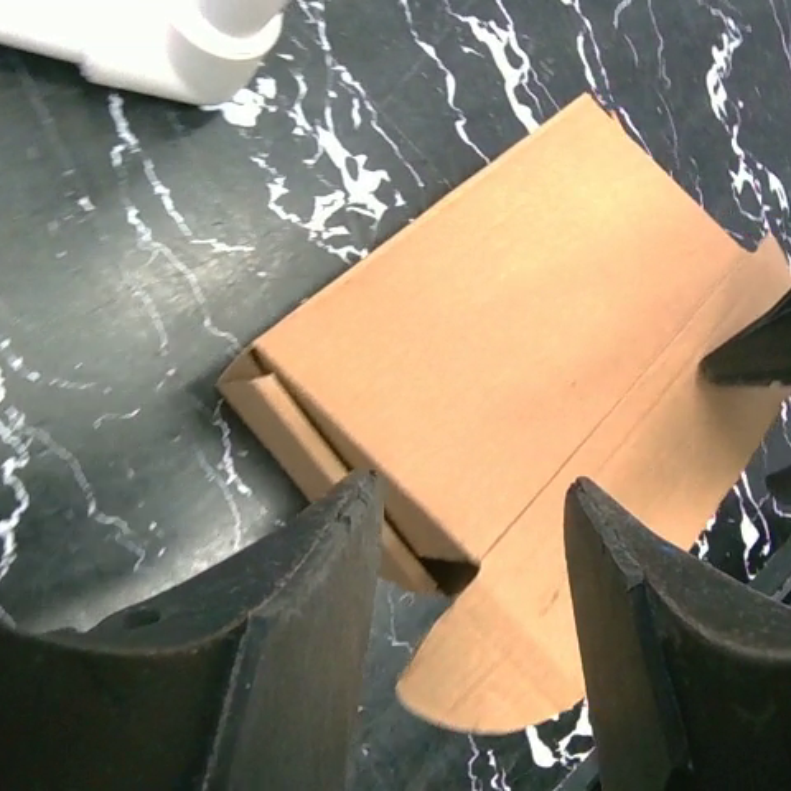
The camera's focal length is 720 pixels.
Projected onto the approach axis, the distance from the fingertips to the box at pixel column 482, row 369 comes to 70 millimeters.
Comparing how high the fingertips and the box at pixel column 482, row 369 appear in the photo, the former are lower.
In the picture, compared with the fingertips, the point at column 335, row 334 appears higher.
